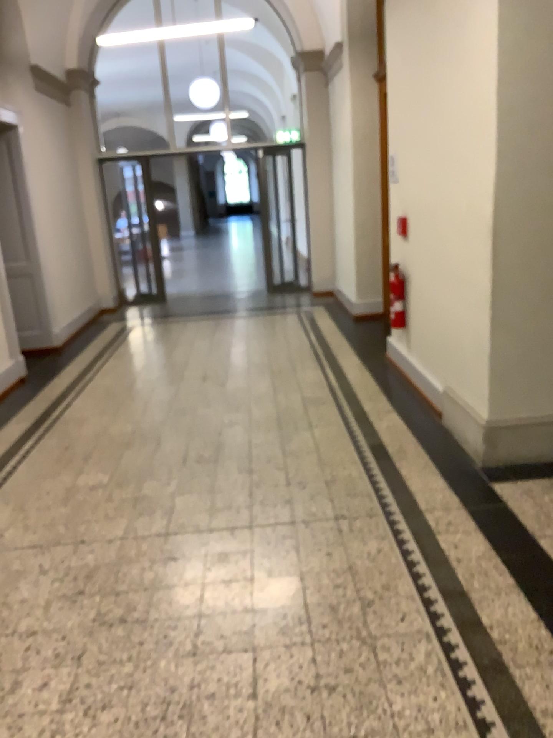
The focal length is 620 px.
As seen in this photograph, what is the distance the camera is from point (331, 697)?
1.90 meters

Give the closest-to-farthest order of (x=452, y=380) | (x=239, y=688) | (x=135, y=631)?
(x=239, y=688), (x=135, y=631), (x=452, y=380)

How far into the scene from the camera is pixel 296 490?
326 centimetres

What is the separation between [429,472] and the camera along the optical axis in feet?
10.9

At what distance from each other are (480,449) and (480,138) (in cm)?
161

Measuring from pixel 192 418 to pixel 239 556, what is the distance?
6.18ft

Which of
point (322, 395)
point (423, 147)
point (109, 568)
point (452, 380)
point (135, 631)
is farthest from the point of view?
point (322, 395)

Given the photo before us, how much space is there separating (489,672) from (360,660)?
0.41m

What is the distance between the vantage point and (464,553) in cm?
258

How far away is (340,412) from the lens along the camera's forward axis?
4.37 meters

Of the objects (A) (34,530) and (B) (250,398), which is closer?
(A) (34,530)

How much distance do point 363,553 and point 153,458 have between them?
164 centimetres

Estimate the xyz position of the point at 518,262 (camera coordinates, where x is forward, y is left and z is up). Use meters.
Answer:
(3.12, -1.23, 0.50)

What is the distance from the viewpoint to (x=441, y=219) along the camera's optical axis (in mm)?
3787

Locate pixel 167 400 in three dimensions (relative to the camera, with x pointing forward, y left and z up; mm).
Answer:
(4855, 849, -312)

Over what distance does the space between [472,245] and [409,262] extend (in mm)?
1356

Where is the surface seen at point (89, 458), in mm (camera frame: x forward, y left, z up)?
(3865, 1161, -608)

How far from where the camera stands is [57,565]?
8.94 ft

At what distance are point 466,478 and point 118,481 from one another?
6.27ft

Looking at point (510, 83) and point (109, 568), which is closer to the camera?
point (109, 568)

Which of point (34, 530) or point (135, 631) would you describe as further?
point (34, 530)

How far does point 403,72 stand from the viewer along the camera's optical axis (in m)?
4.50

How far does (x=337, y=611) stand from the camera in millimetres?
2291
